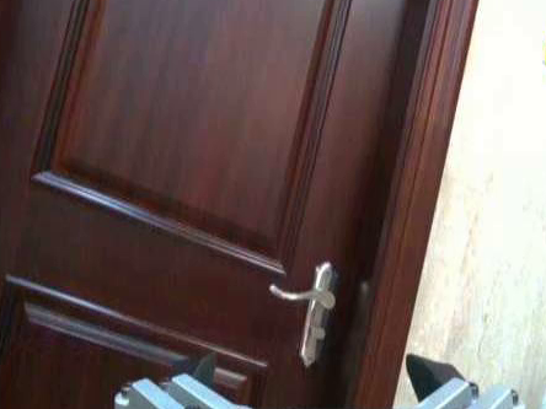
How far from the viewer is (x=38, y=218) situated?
0.674m

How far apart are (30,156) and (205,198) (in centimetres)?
28.7

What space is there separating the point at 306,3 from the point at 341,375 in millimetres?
514

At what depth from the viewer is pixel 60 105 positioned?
2.253 ft

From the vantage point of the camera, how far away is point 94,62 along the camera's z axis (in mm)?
698

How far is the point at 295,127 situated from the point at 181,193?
22.6cm

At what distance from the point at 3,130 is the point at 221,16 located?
0.388m

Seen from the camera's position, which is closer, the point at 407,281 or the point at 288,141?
the point at 407,281

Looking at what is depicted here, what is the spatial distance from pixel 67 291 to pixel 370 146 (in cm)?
57.2

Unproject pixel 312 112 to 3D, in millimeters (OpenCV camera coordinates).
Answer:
(76, -129, 754)

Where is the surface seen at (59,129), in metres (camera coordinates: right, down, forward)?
(-0.354, -0.093, 0.685)

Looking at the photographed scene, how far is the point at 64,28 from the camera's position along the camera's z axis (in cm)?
69.0

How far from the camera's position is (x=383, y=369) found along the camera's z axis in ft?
2.066

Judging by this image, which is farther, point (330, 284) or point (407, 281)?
point (330, 284)

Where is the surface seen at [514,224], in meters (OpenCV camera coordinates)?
(0.435, 0.026, 0.697)

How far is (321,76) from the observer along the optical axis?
759mm

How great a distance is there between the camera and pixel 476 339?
2.225ft

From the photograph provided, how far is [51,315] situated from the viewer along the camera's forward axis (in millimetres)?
671

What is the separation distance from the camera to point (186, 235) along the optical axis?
70.7 centimetres

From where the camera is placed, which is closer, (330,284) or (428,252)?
(428,252)

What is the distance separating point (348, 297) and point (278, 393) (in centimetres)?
18.3
